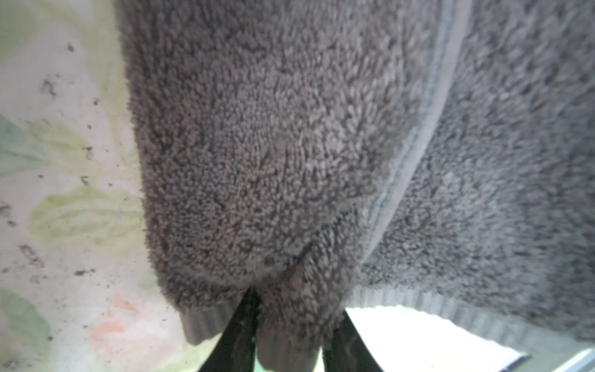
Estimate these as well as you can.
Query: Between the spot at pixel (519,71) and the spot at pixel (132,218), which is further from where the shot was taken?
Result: The spot at pixel (132,218).
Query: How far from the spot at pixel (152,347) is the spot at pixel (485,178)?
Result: 160 millimeters.
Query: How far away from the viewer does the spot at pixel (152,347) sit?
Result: 108 millimeters.
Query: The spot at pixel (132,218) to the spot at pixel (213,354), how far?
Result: 67 millimeters.
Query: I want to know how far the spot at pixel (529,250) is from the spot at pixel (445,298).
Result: 35 millimeters.
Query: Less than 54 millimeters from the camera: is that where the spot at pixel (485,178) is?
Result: Nope.
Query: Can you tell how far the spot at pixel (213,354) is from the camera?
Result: 61 millimeters.
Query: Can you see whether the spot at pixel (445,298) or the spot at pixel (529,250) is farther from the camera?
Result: The spot at pixel (445,298).
